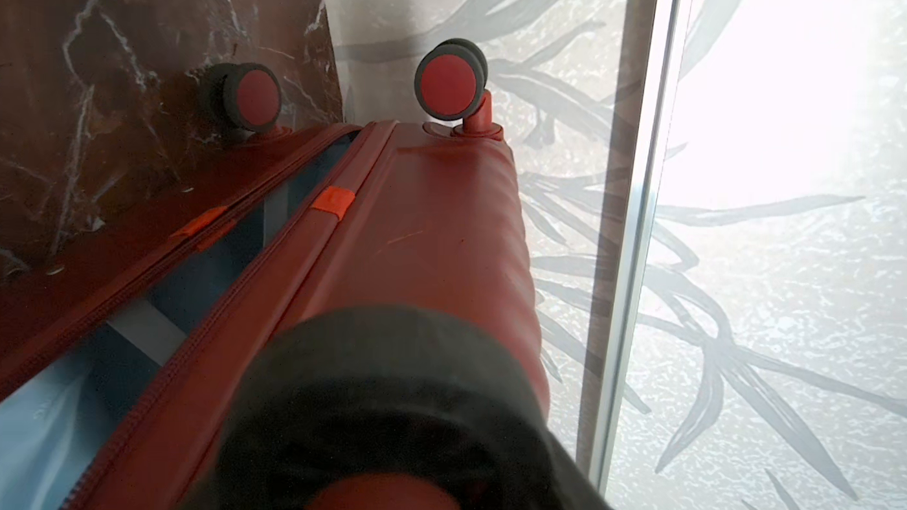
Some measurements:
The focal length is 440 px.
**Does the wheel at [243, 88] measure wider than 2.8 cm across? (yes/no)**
yes

